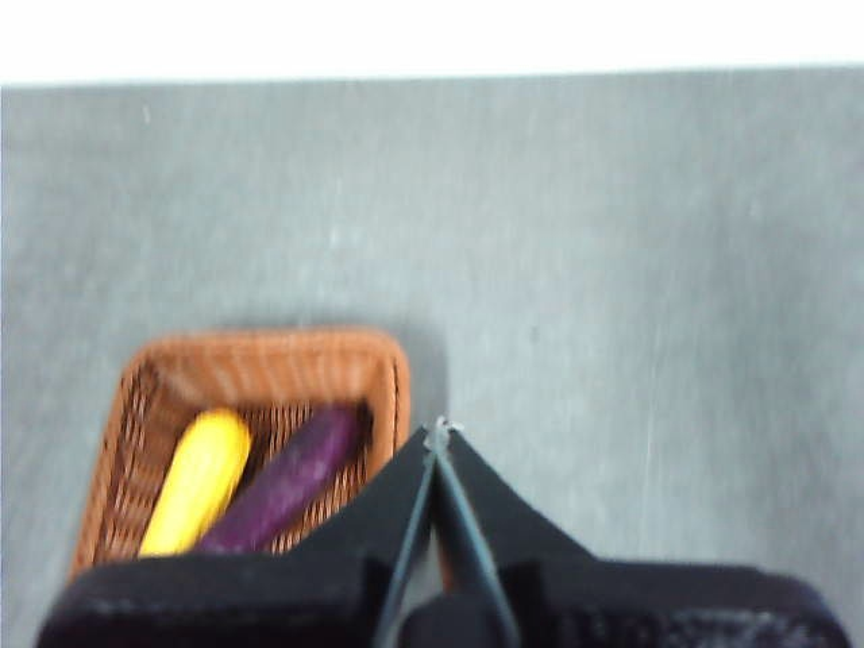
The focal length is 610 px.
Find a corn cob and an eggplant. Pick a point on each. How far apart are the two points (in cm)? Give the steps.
Corn cob: pixel (197, 478), depth ≈ 37.4 cm
Eggplant: pixel (286, 478), depth ≈ 37.4 cm
Gap across the image ≈ 5.4 cm
Depth gap = 37.4 − 37.4 = 0.0 cm
Distance = √(gap across the image² + depth gap²) = √(5.4² + 0.0²) = 5.4 cm
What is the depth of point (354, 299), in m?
0.49
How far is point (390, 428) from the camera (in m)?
0.38
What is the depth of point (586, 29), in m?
0.54
